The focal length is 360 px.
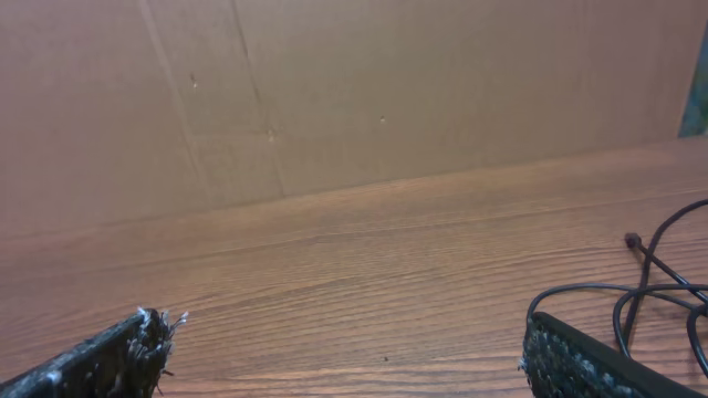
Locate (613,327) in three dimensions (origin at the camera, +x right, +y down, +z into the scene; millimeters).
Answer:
(213, 106, 288)

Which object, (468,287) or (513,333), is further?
(468,287)

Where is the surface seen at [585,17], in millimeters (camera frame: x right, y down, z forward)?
(341, -262, 516)

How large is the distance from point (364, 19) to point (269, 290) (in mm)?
406

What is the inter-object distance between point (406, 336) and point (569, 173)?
0.394 meters

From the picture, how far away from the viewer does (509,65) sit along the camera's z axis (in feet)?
1.800

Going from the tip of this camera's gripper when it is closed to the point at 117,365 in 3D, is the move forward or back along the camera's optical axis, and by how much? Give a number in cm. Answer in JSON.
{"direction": "back", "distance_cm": 2.1}

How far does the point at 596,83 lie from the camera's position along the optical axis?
55.4cm

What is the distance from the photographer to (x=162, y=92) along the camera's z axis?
0.589 meters

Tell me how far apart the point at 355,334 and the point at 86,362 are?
0.957 feet

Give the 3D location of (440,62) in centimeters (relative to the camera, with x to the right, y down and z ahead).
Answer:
(13.9, -20.8, 55.1)

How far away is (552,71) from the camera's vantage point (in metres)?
0.549

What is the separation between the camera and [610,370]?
0.066m

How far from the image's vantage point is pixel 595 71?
546mm

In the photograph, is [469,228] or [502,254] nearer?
[502,254]

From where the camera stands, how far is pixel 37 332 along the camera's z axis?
426 millimetres

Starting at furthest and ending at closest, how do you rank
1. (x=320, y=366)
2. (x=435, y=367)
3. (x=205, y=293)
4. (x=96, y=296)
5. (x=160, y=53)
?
(x=160, y=53) → (x=96, y=296) → (x=205, y=293) → (x=320, y=366) → (x=435, y=367)

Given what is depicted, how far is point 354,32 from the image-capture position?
1.771ft

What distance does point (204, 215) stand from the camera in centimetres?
65.6

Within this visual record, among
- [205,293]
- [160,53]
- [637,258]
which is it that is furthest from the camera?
[160,53]

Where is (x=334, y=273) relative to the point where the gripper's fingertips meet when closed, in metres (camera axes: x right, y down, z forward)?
(-0.019, 0.055, 0.329)

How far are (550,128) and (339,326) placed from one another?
0.479 metres

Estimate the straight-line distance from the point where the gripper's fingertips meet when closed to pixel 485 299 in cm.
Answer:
28.8

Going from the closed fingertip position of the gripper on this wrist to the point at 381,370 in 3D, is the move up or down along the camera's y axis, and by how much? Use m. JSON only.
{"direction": "down", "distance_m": 0.108}

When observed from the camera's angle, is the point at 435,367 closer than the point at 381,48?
Yes

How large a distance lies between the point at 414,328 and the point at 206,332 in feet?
0.707

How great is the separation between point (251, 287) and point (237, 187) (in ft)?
0.902
